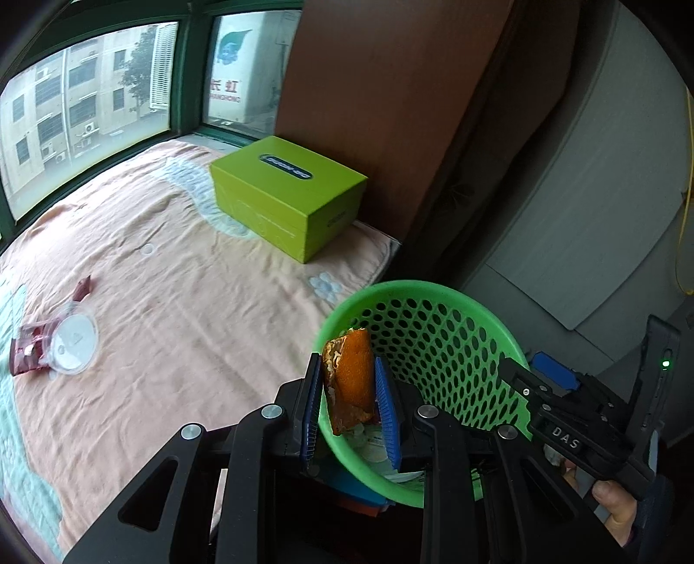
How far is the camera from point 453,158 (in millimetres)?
341

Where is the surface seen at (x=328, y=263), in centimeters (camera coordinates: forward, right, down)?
(37.9, -2.5, -4.5)

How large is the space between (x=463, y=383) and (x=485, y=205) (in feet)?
1.685

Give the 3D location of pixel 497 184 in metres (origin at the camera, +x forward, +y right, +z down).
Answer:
(0.580, 0.400, -0.294)

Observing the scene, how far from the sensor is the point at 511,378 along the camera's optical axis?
176 mm

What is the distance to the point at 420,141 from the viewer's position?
32.8 centimetres

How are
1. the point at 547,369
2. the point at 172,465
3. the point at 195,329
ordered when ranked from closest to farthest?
the point at 172,465, the point at 547,369, the point at 195,329

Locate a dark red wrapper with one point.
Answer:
[26,356]

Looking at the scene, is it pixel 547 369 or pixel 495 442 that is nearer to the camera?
pixel 495 442

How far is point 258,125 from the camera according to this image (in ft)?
2.825

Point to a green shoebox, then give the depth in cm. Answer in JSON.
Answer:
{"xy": [286, 195], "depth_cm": 31.4}

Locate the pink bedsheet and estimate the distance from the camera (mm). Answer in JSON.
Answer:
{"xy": [174, 282], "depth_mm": 297}

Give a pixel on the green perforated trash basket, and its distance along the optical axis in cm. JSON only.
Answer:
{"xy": [451, 304], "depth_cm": 34.9}

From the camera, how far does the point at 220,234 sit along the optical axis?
0.369 metres

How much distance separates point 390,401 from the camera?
0.087 m

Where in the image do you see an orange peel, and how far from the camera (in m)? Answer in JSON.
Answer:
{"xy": [352, 382], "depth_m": 0.114}

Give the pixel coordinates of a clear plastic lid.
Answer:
(72, 343)

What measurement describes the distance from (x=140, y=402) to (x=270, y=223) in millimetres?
279

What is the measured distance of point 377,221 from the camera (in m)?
0.451

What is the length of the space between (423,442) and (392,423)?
12mm

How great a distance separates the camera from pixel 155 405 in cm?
20.2

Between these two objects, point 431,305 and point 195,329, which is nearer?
point 195,329

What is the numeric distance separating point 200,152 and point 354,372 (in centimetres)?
67.6
